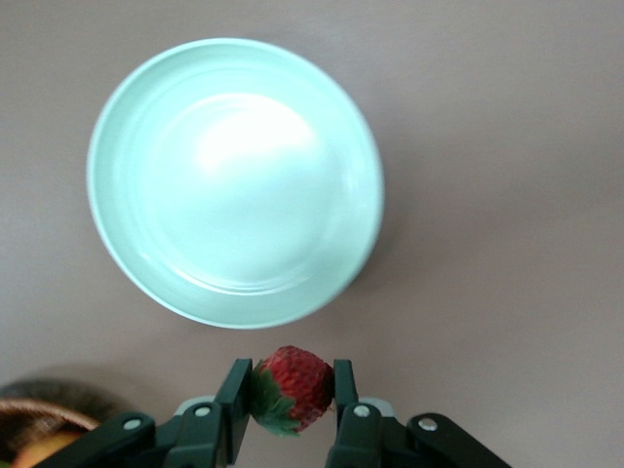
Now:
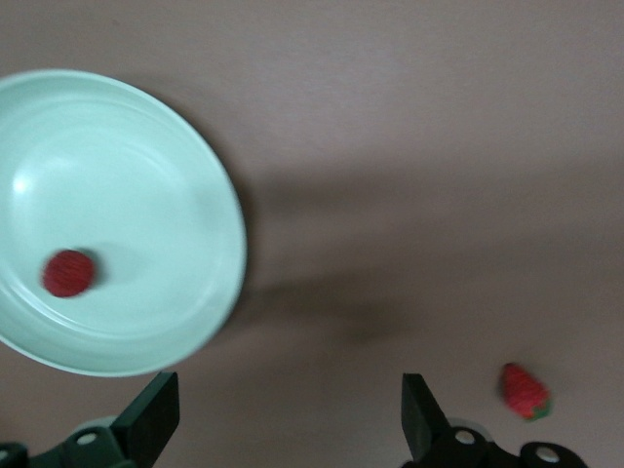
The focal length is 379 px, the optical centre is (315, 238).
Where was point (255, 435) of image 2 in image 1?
[406, 360]
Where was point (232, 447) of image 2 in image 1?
[386, 376]
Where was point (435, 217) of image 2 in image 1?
[546, 107]
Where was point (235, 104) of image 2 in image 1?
[339, 43]
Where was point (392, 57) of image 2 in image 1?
out of view
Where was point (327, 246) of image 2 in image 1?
[446, 159]
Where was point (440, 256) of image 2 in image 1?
[556, 145]
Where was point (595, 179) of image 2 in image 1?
out of view
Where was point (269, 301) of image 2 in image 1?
[400, 226]
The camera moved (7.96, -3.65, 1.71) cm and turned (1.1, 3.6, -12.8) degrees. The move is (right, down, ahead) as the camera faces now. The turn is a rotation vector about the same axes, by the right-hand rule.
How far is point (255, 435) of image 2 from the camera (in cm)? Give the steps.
In image 1: (406, 360)
Lens distortion: small
With the camera's turn undone = (406, 360) rotated by (-1.1, -3.6, 12.8) degrees = (352, 381)
Shift in x = 352 - 255 = 97 px
Pixels from centre = 352 - 315 = 37 px
Depth = (focal length * move right - pixels from centre * move ahead) / shift = (379 * 7.96 - 37 * 1.71) / 97 = (3016.84 - 63.27) / 97 = 2953.57 / 97 = 30.4 cm
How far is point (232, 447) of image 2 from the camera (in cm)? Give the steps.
In image 1: (386, 376)
Lens distortion: small
With the camera's turn undone = (386, 376) rotated by (-1.1, -3.6, 12.8) degrees = (329, 393)
Shift in x = 329 - 232 = 97 px
Pixels from centre = 329 - 315 = 14 px
Depth = (focal length * move right - pixels from centre * move ahead) / shift = (379 * 7.96 - 14 * 1.71) / 97 = (3016.84 - 23.94) / 97 = 2992.9 / 97 = 30.9 cm
